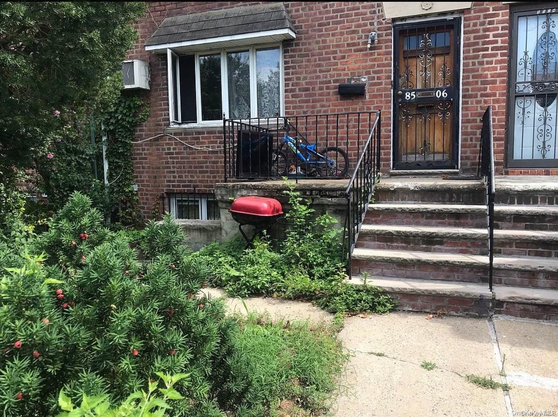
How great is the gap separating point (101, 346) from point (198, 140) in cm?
596

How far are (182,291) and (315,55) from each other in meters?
5.54

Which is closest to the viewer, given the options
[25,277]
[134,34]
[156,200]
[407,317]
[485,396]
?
[25,277]

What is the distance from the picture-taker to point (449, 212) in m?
4.42

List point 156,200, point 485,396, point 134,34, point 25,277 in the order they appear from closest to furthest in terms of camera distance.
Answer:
point 25,277, point 485,396, point 134,34, point 156,200

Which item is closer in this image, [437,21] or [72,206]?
[72,206]

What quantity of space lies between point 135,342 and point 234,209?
3.43 m

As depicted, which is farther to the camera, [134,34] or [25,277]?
[134,34]

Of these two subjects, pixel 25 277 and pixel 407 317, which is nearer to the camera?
pixel 25 277

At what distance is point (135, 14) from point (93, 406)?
4.26 metres

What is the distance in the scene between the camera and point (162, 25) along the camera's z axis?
7219mm

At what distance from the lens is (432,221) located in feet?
14.8

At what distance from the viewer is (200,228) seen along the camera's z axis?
5855mm

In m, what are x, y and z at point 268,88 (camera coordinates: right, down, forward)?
(-0.18, -2.02, 6.95)

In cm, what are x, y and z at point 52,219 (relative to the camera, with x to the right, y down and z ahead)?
(-108, 5, 197)

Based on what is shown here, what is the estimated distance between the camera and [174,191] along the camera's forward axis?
7.37 m

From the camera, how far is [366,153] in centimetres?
526

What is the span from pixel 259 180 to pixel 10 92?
9.95 ft

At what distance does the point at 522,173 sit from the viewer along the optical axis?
5793 mm

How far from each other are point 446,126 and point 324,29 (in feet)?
7.86

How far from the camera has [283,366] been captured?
103 inches

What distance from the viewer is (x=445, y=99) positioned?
19.7ft

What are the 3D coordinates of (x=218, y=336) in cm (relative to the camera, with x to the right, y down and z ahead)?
(-28, 60, 195)
